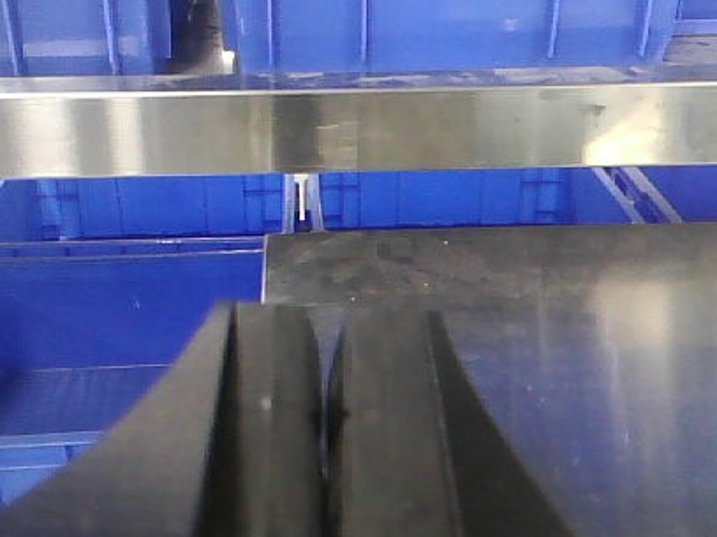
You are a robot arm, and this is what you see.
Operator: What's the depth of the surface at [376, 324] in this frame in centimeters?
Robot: It's about 10.7 cm away.
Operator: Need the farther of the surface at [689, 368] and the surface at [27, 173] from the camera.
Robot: The surface at [27, 173] sits farther back.
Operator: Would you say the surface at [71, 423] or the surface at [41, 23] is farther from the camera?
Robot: It's the surface at [71, 423].
